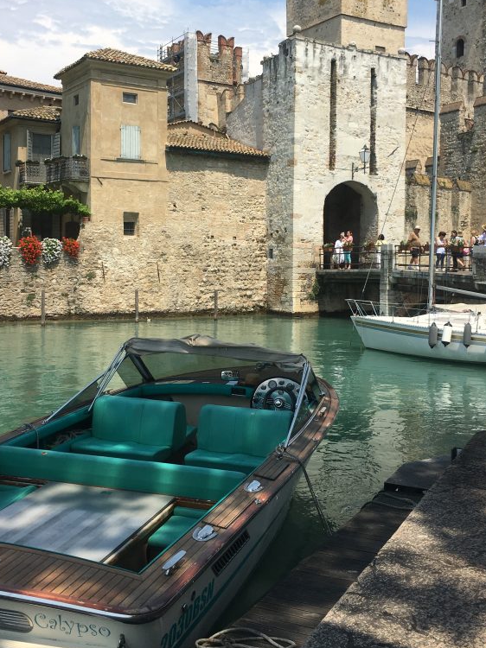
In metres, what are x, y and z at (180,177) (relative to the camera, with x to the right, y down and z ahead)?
(-2.58, -6.04, 30.13)

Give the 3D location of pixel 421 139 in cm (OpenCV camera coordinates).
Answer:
(999, -1033, 4098)

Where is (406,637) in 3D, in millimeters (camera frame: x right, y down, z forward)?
(731, 1398, 3369)

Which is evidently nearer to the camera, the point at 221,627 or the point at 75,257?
the point at 221,627

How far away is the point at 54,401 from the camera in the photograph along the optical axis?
45.3 feet

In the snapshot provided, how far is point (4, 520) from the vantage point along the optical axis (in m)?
5.24

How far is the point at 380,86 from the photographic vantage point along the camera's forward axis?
32.6 metres

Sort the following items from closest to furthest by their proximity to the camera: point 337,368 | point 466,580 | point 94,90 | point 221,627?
point 466,580
point 221,627
point 337,368
point 94,90

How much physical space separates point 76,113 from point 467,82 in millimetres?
23827

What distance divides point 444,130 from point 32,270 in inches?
970

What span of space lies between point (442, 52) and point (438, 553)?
53237 mm

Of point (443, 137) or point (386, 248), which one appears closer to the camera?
point (386, 248)

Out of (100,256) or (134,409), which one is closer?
(134,409)

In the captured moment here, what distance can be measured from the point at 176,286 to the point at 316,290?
19.6ft

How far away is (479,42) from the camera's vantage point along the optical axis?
47.0 metres

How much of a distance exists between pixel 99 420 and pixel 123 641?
12.5ft

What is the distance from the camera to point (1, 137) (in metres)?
32.5

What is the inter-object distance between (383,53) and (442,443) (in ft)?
86.4

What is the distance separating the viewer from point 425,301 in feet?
90.6

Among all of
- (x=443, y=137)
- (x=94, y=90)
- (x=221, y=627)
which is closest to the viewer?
(x=221, y=627)

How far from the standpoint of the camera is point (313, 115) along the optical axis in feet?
101

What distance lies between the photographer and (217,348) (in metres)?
8.75

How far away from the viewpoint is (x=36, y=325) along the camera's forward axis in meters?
26.7
